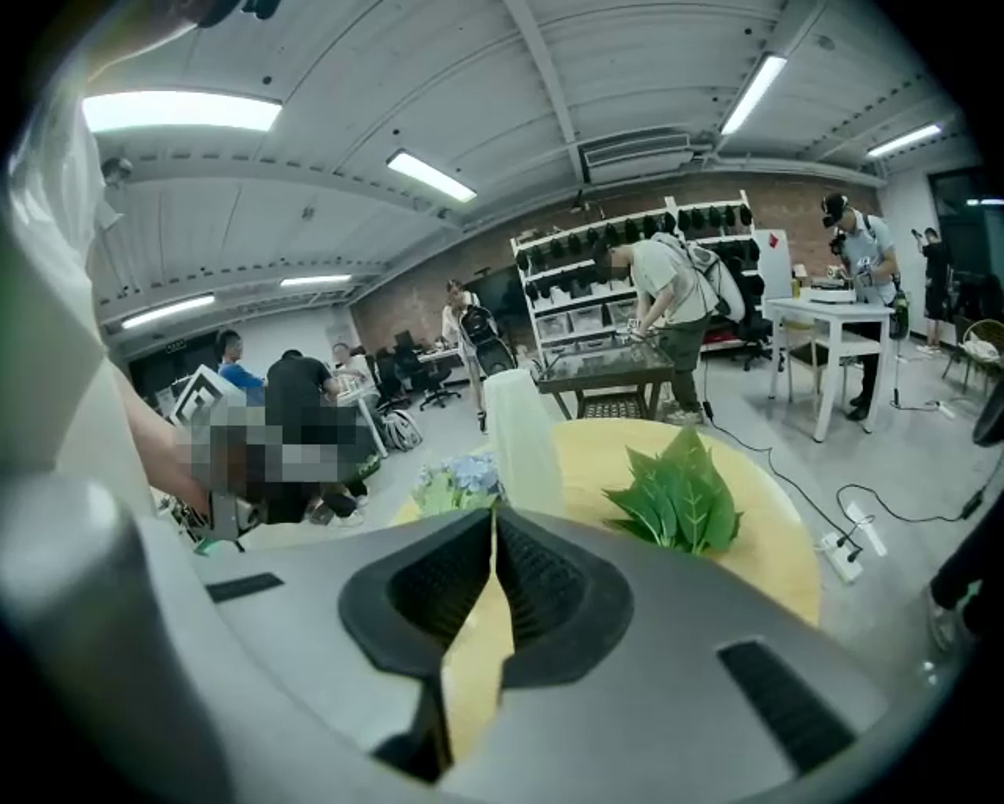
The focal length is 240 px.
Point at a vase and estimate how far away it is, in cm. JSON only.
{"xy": [521, 446], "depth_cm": 22.5}
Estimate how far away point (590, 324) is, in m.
2.824
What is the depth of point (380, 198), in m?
2.043
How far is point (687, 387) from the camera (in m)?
1.389
